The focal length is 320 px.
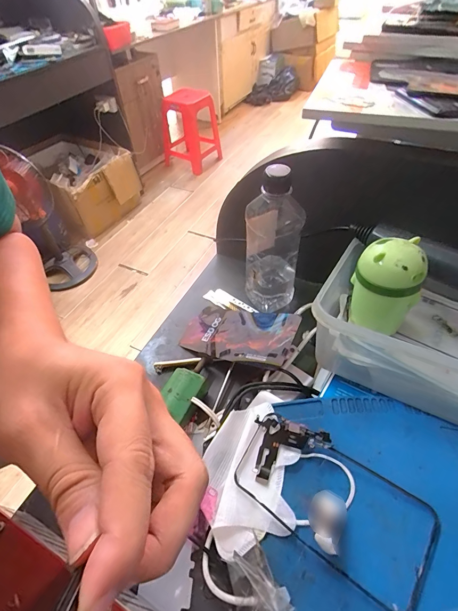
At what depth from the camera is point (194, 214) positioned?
6.982 feet

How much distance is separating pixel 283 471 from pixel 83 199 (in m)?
1.83

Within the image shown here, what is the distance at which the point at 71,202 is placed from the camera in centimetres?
170.7

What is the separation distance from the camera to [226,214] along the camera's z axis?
484mm

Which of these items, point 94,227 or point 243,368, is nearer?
point 243,368

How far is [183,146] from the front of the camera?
2.41 metres

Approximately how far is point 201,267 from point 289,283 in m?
1.33

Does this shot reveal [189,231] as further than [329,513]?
Yes

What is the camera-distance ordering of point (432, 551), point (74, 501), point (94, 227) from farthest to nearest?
point (94, 227)
point (432, 551)
point (74, 501)

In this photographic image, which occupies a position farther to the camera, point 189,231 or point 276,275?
point 189,231

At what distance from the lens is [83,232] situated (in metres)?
1.80

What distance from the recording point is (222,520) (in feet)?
0.91

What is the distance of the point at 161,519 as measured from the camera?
13.9 centimetres

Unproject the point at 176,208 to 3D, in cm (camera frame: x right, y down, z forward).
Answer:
(-34.9, -64.0, 212.1)

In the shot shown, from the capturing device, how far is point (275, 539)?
0.866 ft

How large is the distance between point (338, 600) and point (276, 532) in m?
0.06

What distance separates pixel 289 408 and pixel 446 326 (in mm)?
175

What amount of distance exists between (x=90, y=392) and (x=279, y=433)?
0.20 meters

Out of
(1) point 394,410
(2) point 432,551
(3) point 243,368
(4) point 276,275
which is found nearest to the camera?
(2) point 432,551

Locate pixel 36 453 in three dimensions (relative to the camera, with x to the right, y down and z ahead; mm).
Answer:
(-85, 65, 141)

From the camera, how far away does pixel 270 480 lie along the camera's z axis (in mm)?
286

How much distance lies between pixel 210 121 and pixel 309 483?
270.7 cm

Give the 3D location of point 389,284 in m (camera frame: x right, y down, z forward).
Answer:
(0.130, -0.017, 0.262)
